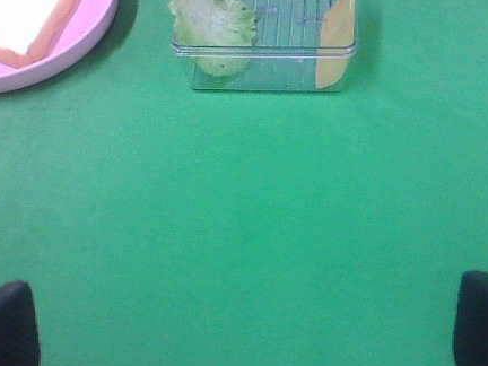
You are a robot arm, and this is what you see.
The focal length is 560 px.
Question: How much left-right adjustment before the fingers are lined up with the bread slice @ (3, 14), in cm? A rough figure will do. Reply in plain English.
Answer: The arm's lateral step to align the jaws with the bread slice @ (3, 14) is 18 centimeters to the left.

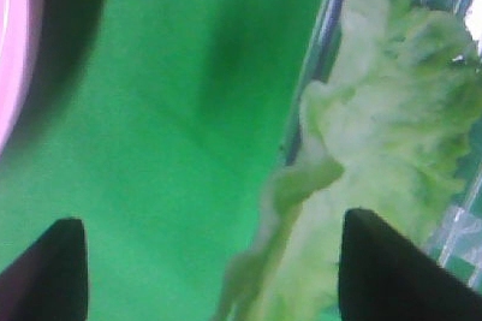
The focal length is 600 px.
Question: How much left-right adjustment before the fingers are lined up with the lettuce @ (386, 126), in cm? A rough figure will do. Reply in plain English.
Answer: The arm's lateral step to align the jaws with the lettuce @ (386, 126) is 5 centimeters to the right.

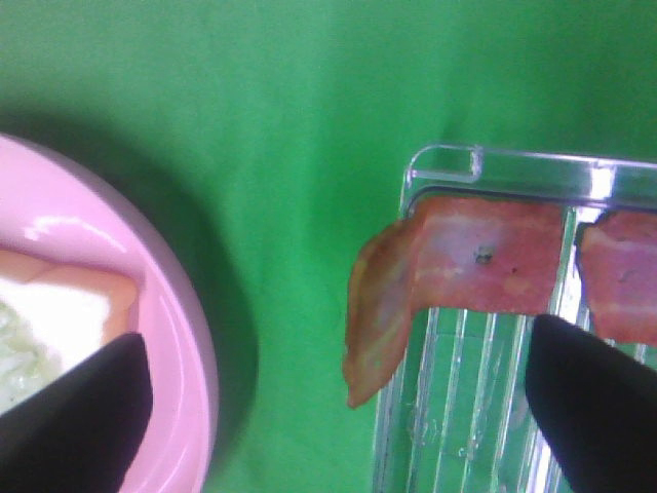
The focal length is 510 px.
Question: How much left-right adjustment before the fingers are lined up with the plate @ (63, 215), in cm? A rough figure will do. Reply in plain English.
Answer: The arm's lateral step to align the jaws with the plate @ (63, 215) is 11 centimeters to the left.

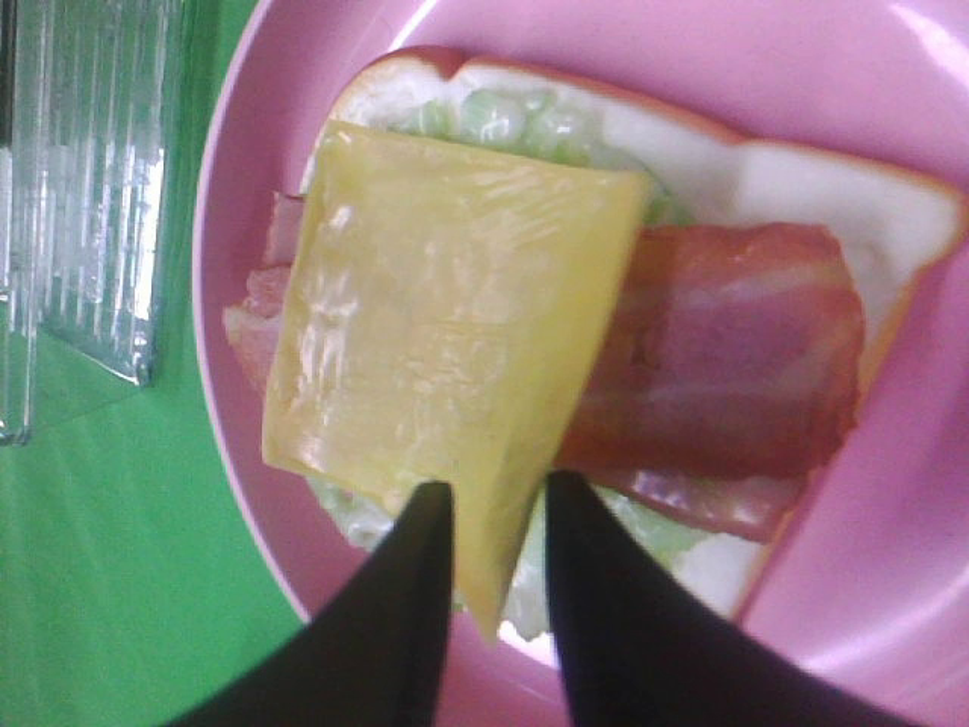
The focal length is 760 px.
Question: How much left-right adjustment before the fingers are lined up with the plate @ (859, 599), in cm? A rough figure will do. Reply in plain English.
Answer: The arm's lateral step to align the jaws with the plate @ (859, 599) is 7 centimeters to the right.

